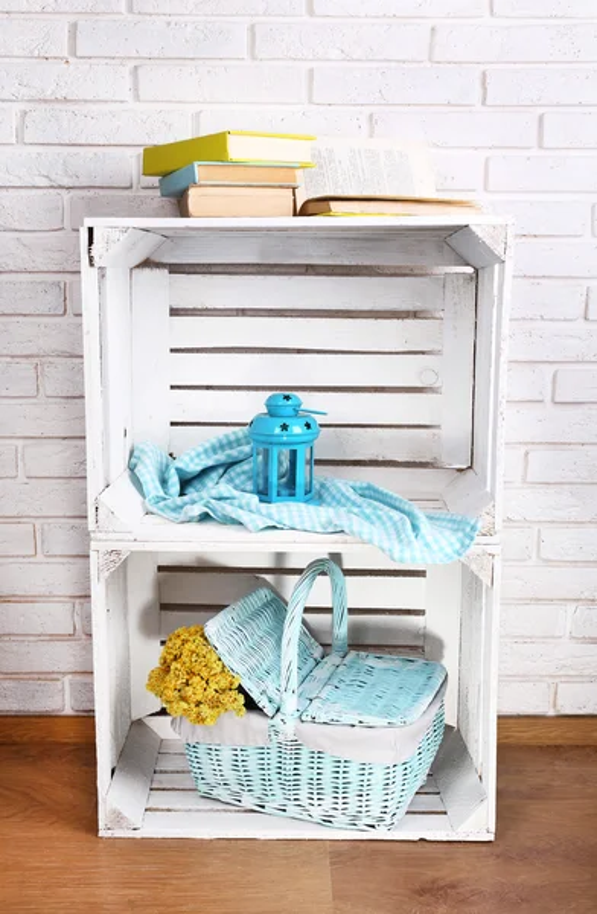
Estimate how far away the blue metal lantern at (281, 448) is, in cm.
173.3
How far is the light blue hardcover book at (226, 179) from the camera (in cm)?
160.1
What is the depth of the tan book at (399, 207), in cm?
160.4
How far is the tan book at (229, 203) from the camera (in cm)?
160.9
